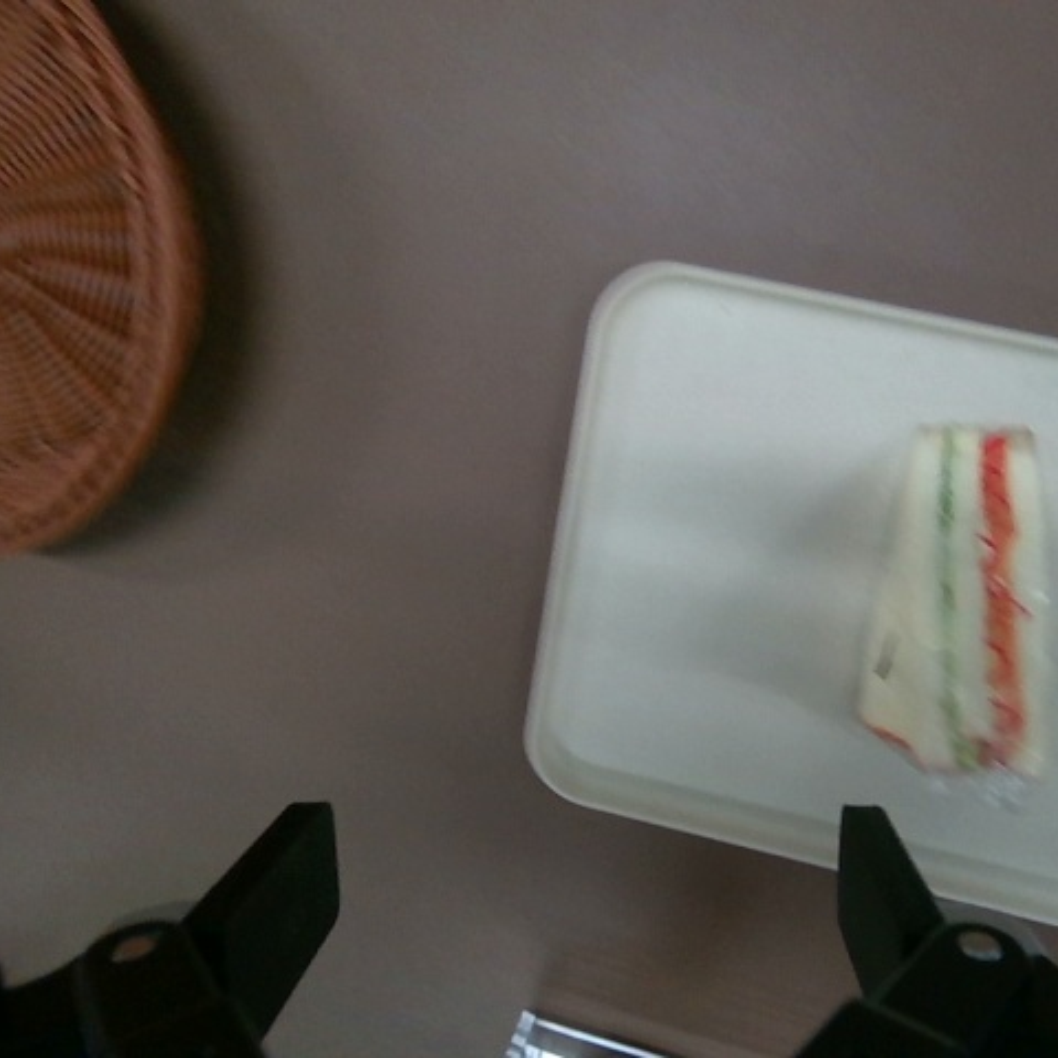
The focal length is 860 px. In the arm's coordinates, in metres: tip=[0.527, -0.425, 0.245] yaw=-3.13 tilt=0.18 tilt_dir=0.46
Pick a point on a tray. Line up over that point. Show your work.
Tray: at (719, 508)
Where the gripper would land: (713, 528)
Gap right in the image ≈ 0.003 m
Gap up in the image ≈ 0.009 m
Image right, in the arm's axes = (cos(yaw), sin(yaw)) = (cos(-3.13), sin(-3.13)) = (-1.000, -0.012)
Image up, in the arm's axes = (-sin(yaw), cos(yaw)) = (0.012, -1.000)
Move = gap right × image right + gap up × image up = 0.003 × (-1.000, -0.012) + 0.009 × (0.012, -1.000) = (-0.003, -0.009) m
New position = tip + move = (0.527, -0.425) + (-0.003, -0.009) = (0.524, -0.434) m
Length of the move = √((-0.003)² + (-0.009)²) = 0.009 m
Lined up to begin with (within 0.02 m)? 0.009 < 0.02, so yes
